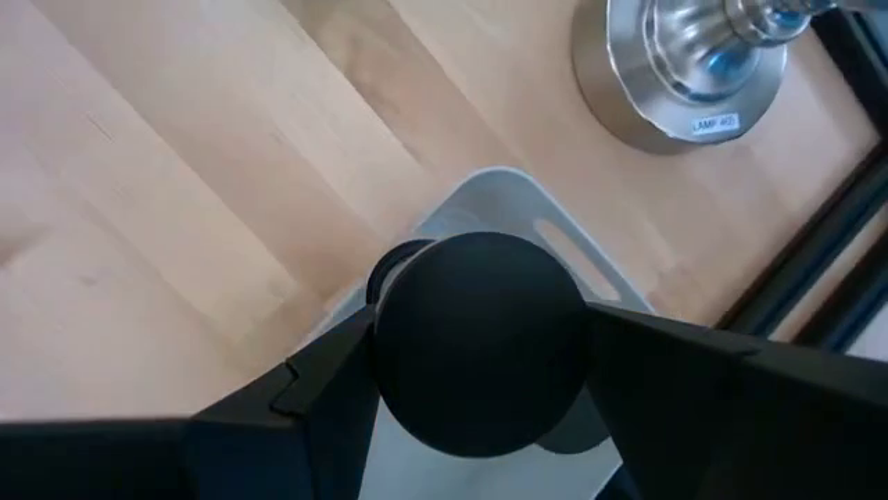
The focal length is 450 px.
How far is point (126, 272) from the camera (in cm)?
22.4
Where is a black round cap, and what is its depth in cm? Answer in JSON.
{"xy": [479, 340], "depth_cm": 9.1}
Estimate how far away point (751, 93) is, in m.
0.264
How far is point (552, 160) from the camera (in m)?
0.277
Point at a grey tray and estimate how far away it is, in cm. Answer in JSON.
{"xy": [500, 196], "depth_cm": 20.4}
